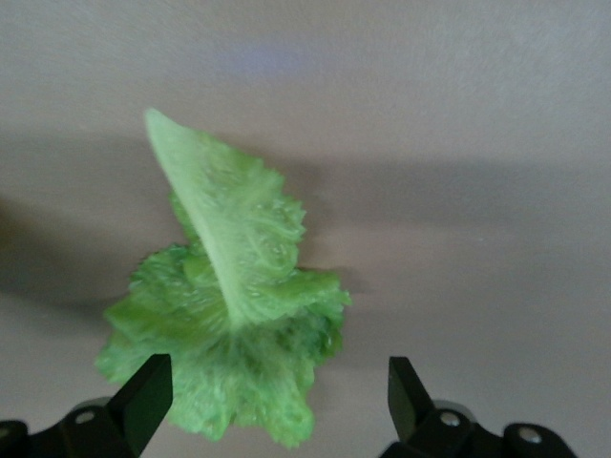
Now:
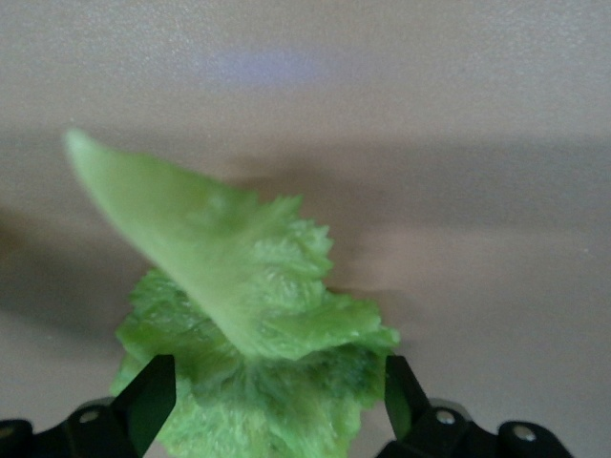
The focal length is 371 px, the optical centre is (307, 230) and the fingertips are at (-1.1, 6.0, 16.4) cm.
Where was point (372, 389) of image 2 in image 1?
[325, 348]
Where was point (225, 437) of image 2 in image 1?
[204, 395]
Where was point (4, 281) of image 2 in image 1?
[5, 265]
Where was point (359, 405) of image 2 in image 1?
[313, 362]
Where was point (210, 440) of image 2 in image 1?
[190, 399]
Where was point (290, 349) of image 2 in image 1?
[271, 307]
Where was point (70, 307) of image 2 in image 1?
[66, 288]
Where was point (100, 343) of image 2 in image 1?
[92, 319]
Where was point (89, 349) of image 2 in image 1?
[81, 326]
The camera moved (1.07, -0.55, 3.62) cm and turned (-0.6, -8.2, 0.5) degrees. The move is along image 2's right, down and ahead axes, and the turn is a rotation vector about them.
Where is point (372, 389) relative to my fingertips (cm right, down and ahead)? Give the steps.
In image 1: (325, 348)
Lens distortion: small
With the camera's turn undone = (325, 348) rotated by (0.6, 8.2, -0.5) degrees = (380, 345)
Shift in y = 345 - 389 = -44 px
Pixels from centre = 345 - 230 = 115 px
Depth = (focal length * move down - pixels from centre * move ahead) / shift = (371 * (-0.55) - 115 * 3.62) / (-44) = (-204.05 - 416.3) / (-44) = -620.35 / (-44) = 14.1 cm
Right of the camera = (x - centre x) * depth / focal length = (372 - 307) * 14.1 / 371 = 2.5 cm
Down from the camera = (y - centre y) * depth / focal length = (389 - 230) * 14.1 / 371 = 6.0 cm
From the fingertips = (right, down, depth) - fingertips = (2.5, 6.0, 14.1) - (-1.1, 6.0, 16.4) = (3.6, 0.0, -2.3) cm
Between the fingers? maybe
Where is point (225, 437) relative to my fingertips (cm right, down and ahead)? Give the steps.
In image 1: (204, 395)
Lens distortion: small
With the camera's turn undone = (204, 395) rotated by (0.6, 8.2, -0.5) degrees = (261, 386)
Shift in y = 386 - 437 = -51 px
Pixels from centre = 386 - 230 = 156 px
Depth = (focal length * move down - pixels from centre * move ahead) / shift = (371 * (-0.55) - 156 * 3.62) / (-51) = (-204.05 - 564.72) / (-51) = -768.77 / (-51) = 15.1 cm
Right of the camera = (x - centre x) * depth / focal length = (225 - 307) * 15.1 / 371 = -3.3 cm
Down from the camera = (y - centre y) * depth / focal length = (437 - 230) * 15.1 / 371 = 8.4 cm
From the fingertips = (right, down, depth) - fingertips = (-3.3, 8.4, 15.1) - (-1.1, 6.0, 16.4) = (-2.2, 2.4, -1.3) cm
Between the fingers? no
